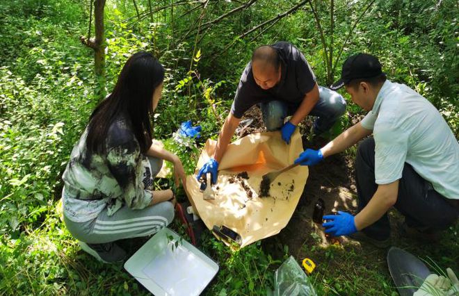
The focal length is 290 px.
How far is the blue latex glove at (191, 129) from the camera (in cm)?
289.5
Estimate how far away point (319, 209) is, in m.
2.355
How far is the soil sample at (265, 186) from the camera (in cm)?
254.9
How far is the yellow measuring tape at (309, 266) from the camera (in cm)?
202.7
